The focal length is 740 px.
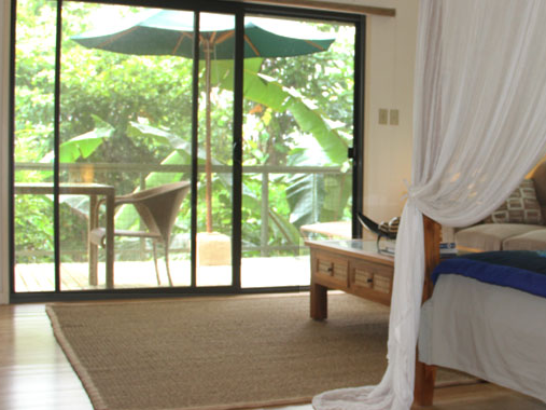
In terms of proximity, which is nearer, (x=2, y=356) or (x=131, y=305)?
(x=2, y=356)

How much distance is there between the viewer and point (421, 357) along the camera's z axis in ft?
9.03

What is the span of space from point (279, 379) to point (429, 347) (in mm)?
692

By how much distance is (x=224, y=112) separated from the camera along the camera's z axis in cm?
523

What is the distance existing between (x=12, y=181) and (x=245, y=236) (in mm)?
1620

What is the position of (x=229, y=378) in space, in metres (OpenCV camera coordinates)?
(-0.18, 0.72, 3.10)

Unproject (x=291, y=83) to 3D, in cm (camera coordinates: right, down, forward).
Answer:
(13, -89, 543)

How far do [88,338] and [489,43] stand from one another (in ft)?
8.04

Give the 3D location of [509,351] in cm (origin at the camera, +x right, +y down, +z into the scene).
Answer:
(79, 48, 245)

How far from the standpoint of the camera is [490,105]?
2446 millimetres

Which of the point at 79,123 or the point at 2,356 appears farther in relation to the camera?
the point at 79,123

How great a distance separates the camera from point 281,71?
540 cm

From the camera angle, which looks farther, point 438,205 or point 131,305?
point 131,305

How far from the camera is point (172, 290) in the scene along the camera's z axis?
5122 mm

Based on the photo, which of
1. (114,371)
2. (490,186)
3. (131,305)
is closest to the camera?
(490,186)

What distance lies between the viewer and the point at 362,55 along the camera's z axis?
18.2ft

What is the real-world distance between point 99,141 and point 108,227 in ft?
1.87

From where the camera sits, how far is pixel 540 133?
2392mm

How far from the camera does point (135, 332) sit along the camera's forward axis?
393cm

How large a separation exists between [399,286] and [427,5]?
101cm

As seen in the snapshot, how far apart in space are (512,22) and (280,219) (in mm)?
3221

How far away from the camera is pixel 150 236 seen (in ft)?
16.7

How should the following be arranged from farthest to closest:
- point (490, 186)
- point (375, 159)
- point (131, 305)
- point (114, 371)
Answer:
point (375, 159) > point (131, 305) > point (114, 371) > point (490, 186)
